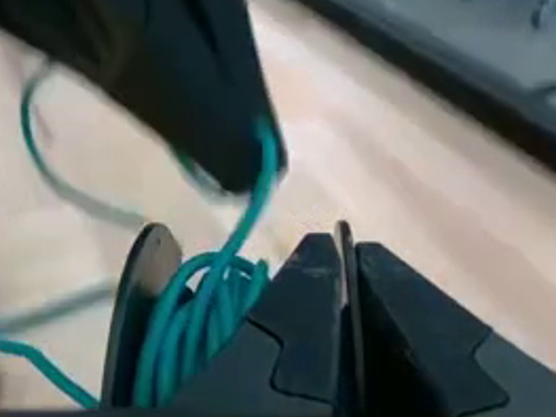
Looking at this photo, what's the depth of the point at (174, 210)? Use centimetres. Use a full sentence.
Looking through the camera, the point at (174, 210) is about 24.8 centimetres away.
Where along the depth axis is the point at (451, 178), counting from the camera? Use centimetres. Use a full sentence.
Relative to the camera, the point at (451, 178) sits at a depth of 28.0 centimetres.
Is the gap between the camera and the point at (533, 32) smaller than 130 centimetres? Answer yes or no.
No.
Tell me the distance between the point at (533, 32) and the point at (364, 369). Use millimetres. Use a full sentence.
The actual distance between the point at (533, 32) and the point at (364, 369) is close to 2917 millimetres.
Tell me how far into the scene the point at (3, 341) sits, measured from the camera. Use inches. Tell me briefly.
The point at (3, 341) sits 7.5 inches from the camera.
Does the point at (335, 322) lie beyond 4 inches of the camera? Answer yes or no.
No.
